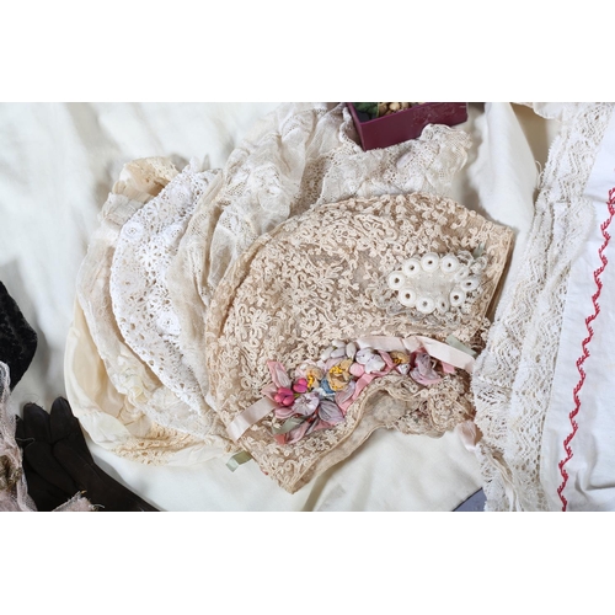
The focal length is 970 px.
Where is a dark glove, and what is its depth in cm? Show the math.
Pixel: (67, 463)
Edges: (17, 418), (154, 511)
Size in pixels = sqrt((154 - 17)^2 + (511 - 418)^2) = 166 px
True size ≈ 13.5 cm
Depth = focal length * true size / size in pixels = 970 * 13.5 / 166 = 78.9 cm
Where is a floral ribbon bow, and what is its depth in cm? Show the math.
Pixel: (345, 380)
Edges: (226, 427), (458, 343)
Size in pixels = sqrt((458 - 226)^2 + (427 - 343)^2) = 247 px
True size ≈ 18.8 cm
Depth = focal length * true size / size in pixels = 970 * 18.8 / 247 = 73.8 cm
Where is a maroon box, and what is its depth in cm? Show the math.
Pixel: (406, 122)
Edges: (359, 133), (466, 108)
Size in pixels = sqrt((466 - 359)^2 + (133 - 108)^2) = 110 px
True size ≈ 8.6 cm
Depth = focal length * true size / size in pixels = 970 * 8.6 / 110 = 75.8 cm
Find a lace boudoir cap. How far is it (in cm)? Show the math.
Pixel: (351, 329)
Edges: (225, 424), (491, 223)
Size in pixels = sqrt((491 - 225)^2 + (424 - 223)^2) = 333 px
True size ≈ 25.1 cm
Depth = focal length * true size / size in pixels = 970 * 25.1 / 333 = 73.1 cm
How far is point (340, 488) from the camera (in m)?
0.781
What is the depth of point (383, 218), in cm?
72.2
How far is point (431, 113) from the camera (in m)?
0.759
